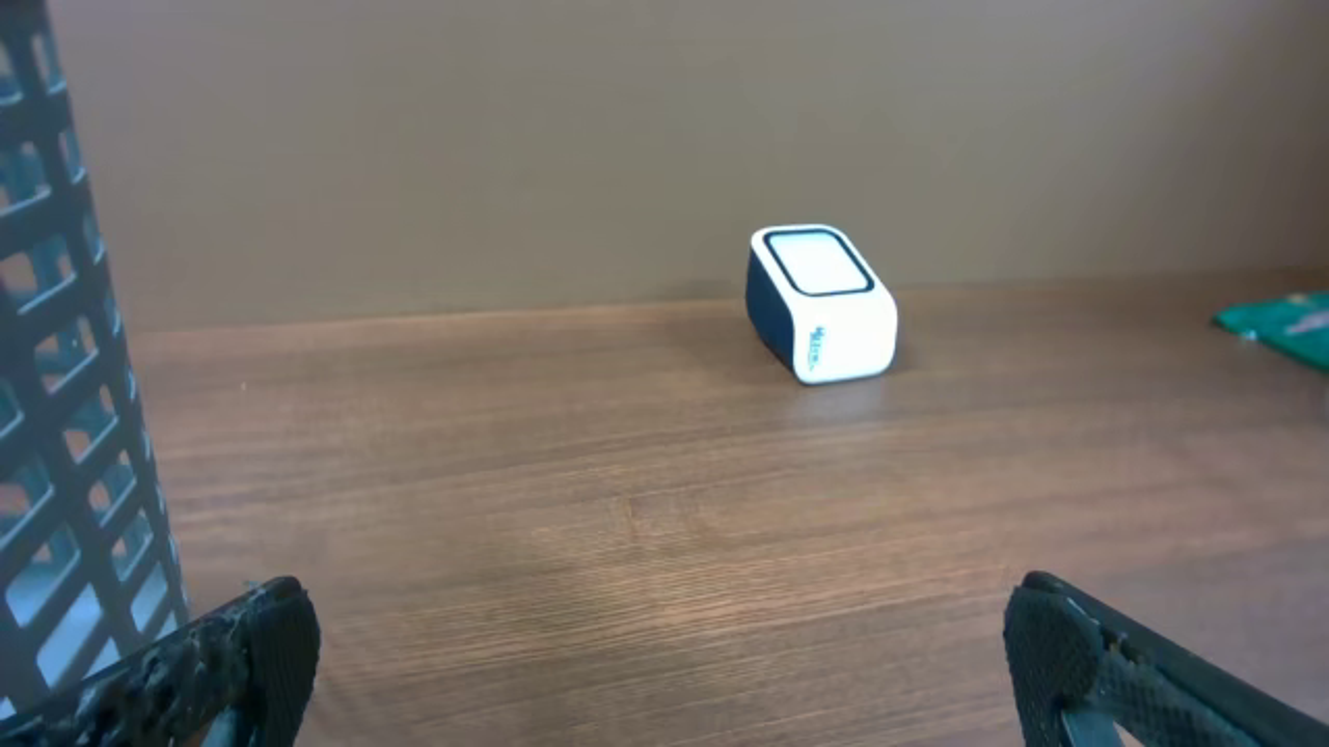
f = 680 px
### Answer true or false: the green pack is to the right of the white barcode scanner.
true

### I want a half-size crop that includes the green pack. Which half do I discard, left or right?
left

